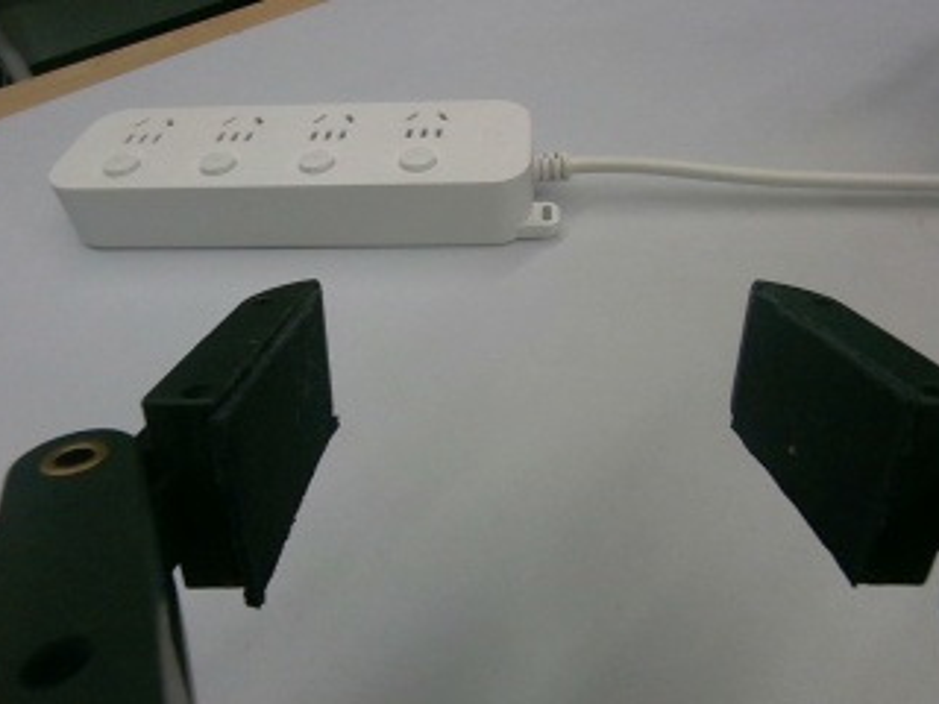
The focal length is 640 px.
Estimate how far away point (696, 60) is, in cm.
37.7
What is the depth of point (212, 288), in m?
0.257
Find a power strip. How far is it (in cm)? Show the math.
Position in the image: (371, 174)
Endpoints: (51, 182), (529, 171)
Size in the image = √((529 - 51)² + (182 - 171)²) = 478 px
Real size ≈ 19.5 cm
Depth = focal length · real size / size in the image = 640 · 19.5 / 478 = 26.1 cm
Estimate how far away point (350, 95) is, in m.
0.367
